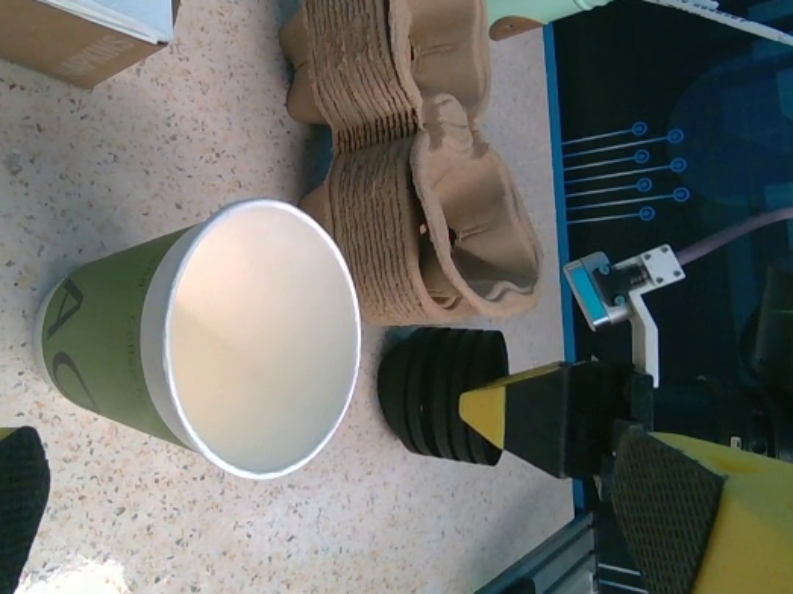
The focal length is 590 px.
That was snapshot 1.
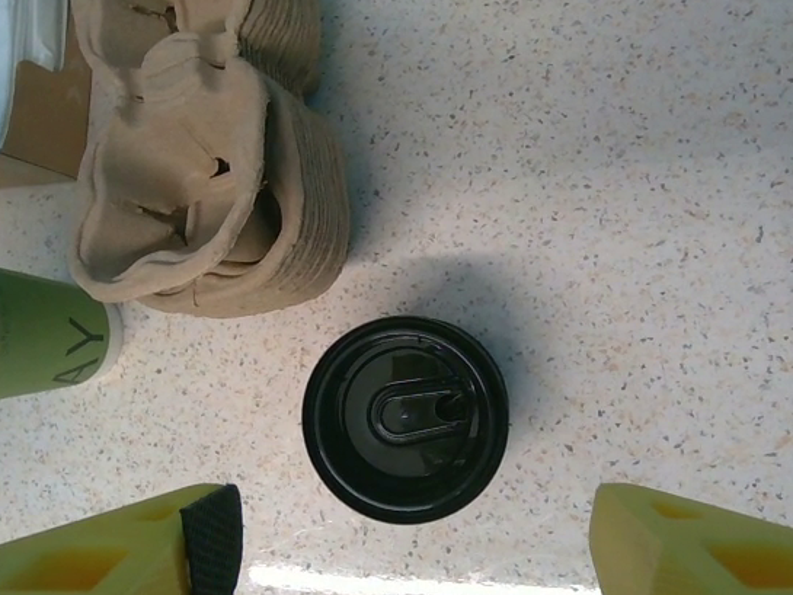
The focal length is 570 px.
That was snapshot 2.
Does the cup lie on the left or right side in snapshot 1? left
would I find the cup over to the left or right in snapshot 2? left
